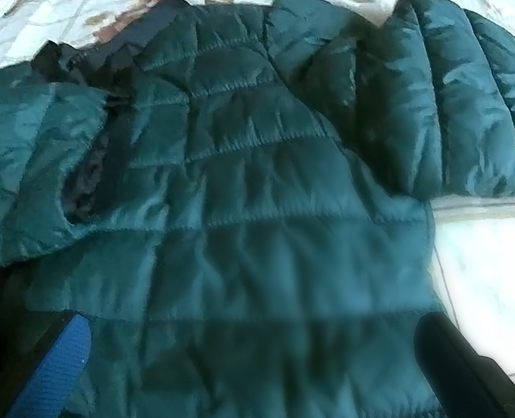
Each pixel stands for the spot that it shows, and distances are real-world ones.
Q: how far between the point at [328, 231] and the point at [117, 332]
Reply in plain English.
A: distance from the point at [328, 231] to the point at [117, 332] is roughly 10 centimetres
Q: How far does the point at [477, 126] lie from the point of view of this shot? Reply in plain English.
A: Looking through the camera, the point at [477, 126] is about 16 centimetres away.
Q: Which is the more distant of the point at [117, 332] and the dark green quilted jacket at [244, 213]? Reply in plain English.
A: Between the point at [117, 332] and the dark green quilted jacket at [244, 213], the one lying at greater depth is the dark green quilted jacket at [244, 213].
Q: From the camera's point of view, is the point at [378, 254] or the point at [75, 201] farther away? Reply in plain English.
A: Between the point at [378, 254] and the point at [75, 201], the one that lies farther from the camera is the point at [75, 201].
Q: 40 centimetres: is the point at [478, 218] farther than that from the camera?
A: No
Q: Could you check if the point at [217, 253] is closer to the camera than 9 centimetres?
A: No
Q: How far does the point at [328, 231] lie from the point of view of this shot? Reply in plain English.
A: In this image, the depth of the point at [328, 231] is roughly 17 centimetres.
